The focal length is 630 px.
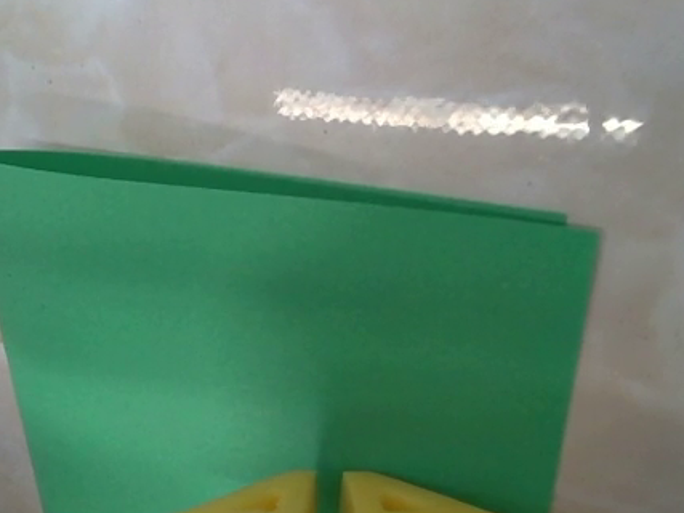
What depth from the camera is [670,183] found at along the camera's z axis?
6.3cm

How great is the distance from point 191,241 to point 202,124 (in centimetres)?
1.7

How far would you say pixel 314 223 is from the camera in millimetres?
80

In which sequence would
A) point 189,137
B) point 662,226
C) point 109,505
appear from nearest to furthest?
point 662,226, point 189,137, point 109,505

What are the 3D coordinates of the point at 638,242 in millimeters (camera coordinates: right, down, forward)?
(31, -1, 65)

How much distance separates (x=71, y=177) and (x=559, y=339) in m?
0.08

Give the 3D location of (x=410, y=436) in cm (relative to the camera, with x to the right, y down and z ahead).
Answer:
(0.9, 2.4, 8.3)

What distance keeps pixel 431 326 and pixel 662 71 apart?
0.121 feet

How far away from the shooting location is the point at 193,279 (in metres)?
0.09

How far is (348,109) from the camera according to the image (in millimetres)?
78

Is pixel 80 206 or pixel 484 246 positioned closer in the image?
pixel 484 246

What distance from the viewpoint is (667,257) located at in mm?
64

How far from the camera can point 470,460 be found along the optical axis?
0.08 m

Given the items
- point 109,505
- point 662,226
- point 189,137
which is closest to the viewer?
point 662,226

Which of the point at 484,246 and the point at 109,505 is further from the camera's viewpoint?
the point at 109,505

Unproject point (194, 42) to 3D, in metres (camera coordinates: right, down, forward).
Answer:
(-0.020, -0.029, 0.086)

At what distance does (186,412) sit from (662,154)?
78 mm

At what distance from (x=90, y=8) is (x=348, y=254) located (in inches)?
2.17

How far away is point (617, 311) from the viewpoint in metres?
0.07

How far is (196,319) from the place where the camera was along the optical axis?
0.10 m

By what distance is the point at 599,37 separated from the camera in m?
0.06
